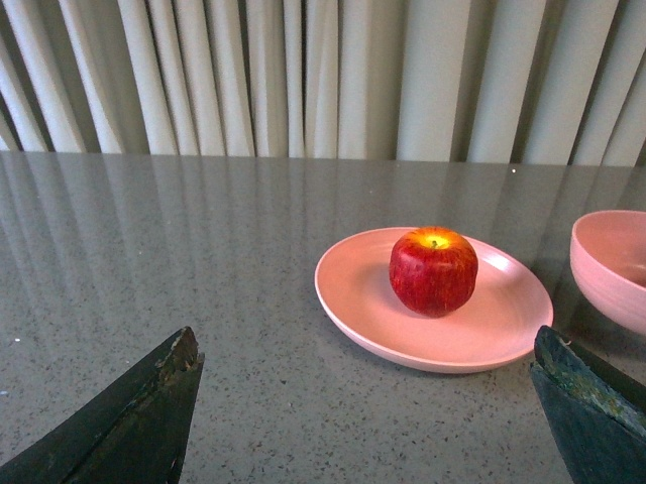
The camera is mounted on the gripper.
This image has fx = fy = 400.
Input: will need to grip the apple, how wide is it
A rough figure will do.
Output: about 7 centimetres
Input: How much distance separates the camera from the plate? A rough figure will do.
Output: about 32 centimetres
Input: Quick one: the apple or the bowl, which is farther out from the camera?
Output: the bowl
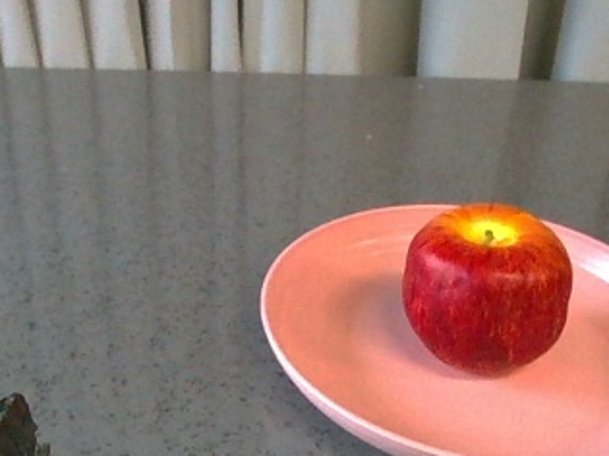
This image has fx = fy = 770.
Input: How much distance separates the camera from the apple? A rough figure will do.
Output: about 30 centimetres
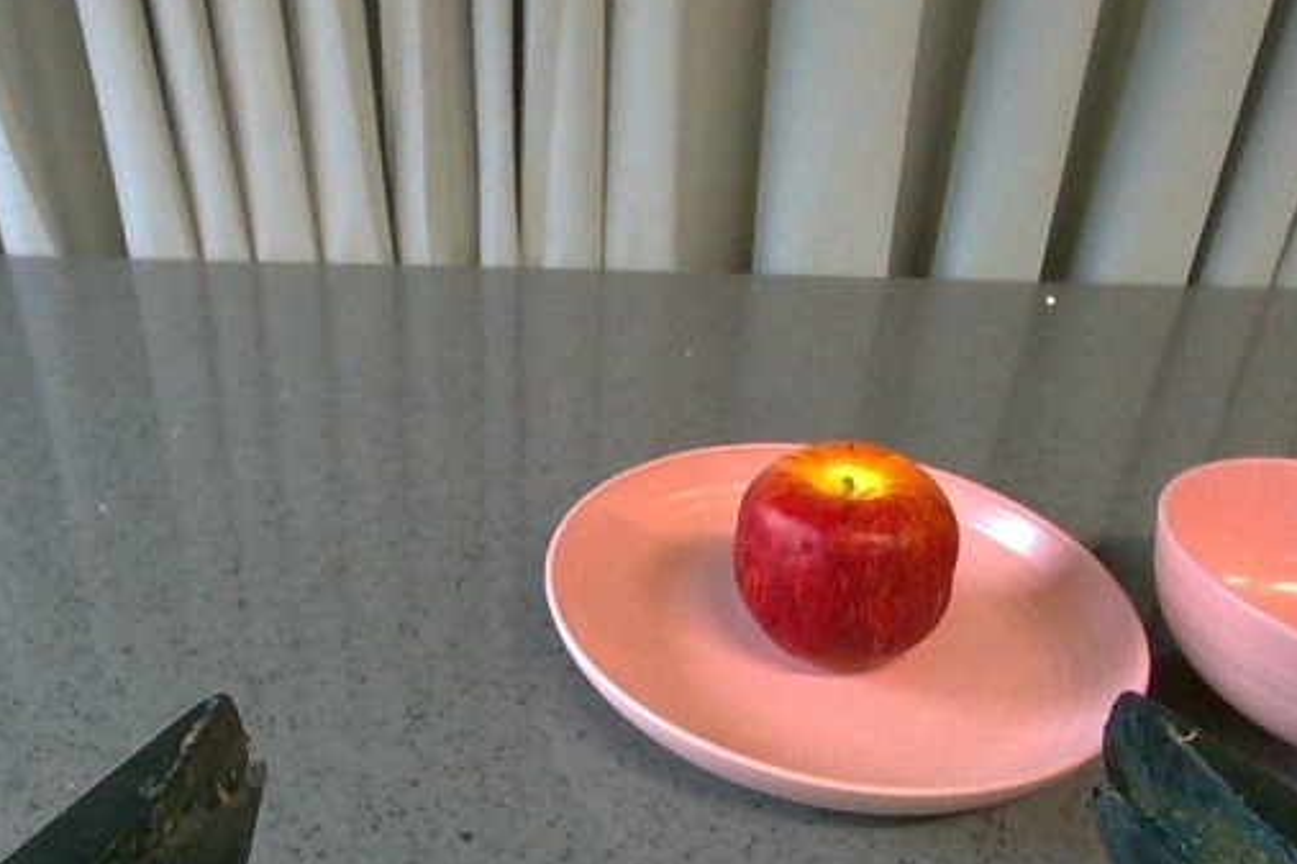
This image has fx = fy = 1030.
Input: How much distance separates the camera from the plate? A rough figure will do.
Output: about 32 centimetres
